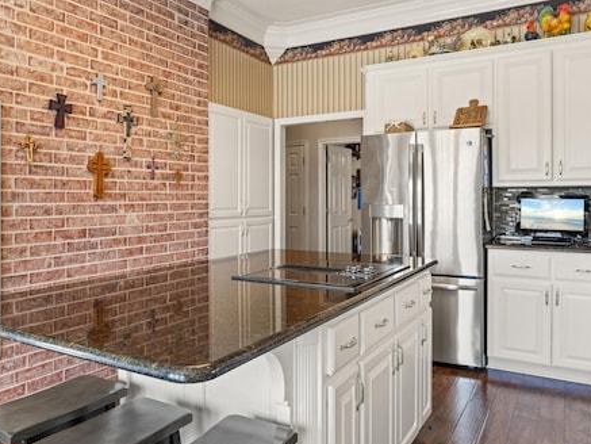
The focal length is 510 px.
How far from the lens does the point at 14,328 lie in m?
1.23

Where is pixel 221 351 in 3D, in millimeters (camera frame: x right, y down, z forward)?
(-160, 275, 1103)

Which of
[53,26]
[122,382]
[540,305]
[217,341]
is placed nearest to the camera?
[217,341]

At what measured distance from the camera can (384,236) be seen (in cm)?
419

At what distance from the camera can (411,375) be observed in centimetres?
246

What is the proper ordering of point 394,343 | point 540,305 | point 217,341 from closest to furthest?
point 217,341
point 394,343
point 540,305

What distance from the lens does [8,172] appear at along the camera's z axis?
258 cm

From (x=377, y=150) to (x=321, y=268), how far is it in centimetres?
213

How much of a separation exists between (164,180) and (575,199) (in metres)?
3.06

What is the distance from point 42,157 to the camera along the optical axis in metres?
2.76

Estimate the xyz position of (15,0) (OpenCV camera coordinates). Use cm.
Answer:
(-149, -118, 258)

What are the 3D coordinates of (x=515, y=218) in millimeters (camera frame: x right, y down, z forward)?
(1755, -33, 4304)

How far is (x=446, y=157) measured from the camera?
3967mm

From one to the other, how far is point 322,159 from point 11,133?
4.50 m

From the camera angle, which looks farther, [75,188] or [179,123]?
[179,123]

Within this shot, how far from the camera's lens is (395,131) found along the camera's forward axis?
427cm

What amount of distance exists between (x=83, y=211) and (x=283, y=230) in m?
2.55

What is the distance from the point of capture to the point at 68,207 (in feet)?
9.58

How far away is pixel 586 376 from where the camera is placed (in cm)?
369

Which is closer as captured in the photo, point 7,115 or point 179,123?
point 7,115

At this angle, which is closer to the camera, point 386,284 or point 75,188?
point 386,284

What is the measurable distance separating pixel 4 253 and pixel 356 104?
3.37 meters

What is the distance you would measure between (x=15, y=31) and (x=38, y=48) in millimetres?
151
